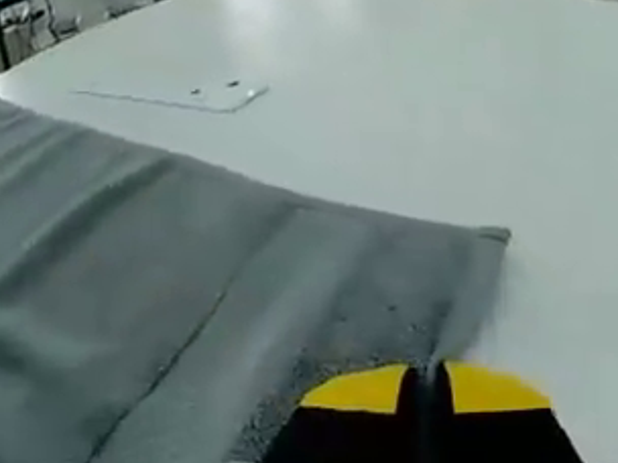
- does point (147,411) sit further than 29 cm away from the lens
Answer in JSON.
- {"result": false}
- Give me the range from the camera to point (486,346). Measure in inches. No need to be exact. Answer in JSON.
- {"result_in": 5}
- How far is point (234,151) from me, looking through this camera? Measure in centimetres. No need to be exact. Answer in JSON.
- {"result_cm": 26}
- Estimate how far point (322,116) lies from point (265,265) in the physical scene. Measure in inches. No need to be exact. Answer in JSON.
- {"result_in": 5}
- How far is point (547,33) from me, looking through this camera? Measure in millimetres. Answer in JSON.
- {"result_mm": 382}
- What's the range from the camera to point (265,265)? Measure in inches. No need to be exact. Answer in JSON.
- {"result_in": 7}
